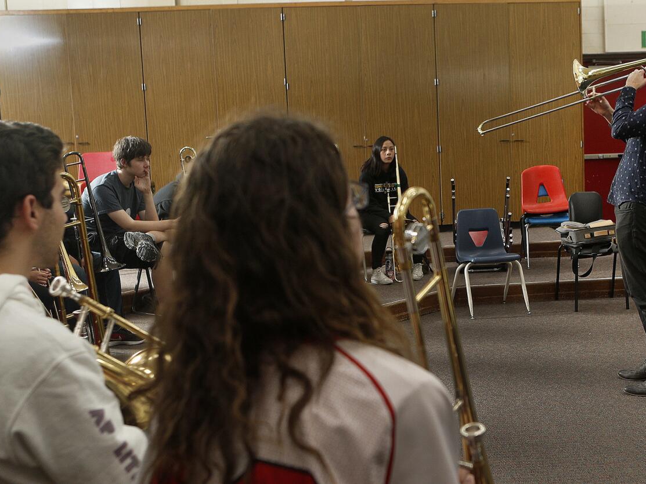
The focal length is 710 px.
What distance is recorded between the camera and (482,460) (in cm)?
115

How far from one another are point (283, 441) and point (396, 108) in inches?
297

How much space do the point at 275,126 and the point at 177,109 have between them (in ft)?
24.4

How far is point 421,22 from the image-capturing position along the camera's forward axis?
788cm

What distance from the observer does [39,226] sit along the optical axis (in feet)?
3.85

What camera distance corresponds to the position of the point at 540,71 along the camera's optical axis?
26.1 feet

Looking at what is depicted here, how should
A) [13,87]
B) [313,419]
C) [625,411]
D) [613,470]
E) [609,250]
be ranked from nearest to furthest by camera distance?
[313,419]
[613,470]
[625,411]
[609,250]
[13,87]

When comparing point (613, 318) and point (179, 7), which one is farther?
point (179, 7)

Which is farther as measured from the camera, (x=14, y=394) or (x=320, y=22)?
(x=320, y=22)

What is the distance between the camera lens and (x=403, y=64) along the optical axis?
7926 mm

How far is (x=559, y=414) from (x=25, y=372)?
2.62m

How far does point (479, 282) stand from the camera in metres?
5.78

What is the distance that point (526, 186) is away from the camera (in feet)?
22.4

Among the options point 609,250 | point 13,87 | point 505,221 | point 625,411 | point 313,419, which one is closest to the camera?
point 313,419

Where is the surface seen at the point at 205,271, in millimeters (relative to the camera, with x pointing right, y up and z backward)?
(-121, -30, -733)

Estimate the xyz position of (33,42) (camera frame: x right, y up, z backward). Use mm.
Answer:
(-3099, 2139, -7706)

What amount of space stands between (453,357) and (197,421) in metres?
0.66

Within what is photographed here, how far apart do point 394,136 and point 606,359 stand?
4.63 m

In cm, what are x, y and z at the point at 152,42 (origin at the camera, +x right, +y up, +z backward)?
(-186, 218, -780)

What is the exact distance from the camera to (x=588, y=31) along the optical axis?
8.55m

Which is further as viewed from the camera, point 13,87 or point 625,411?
point 13,87

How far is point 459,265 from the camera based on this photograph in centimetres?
510

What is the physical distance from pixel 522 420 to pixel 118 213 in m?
2.57
